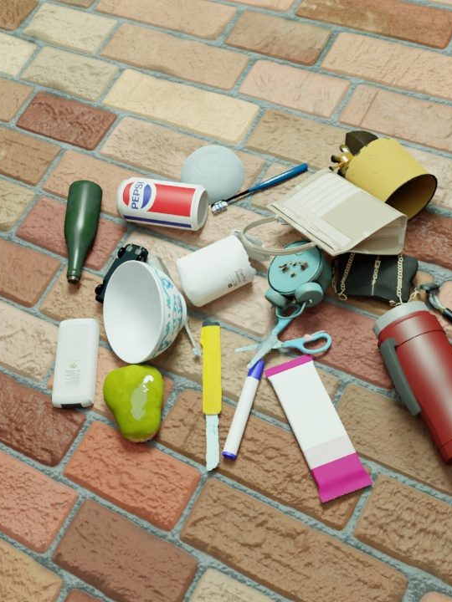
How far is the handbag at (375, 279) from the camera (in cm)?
108.4
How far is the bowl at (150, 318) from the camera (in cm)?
109.5
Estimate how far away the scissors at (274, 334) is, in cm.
107.8
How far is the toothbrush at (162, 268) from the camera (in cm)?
113.6
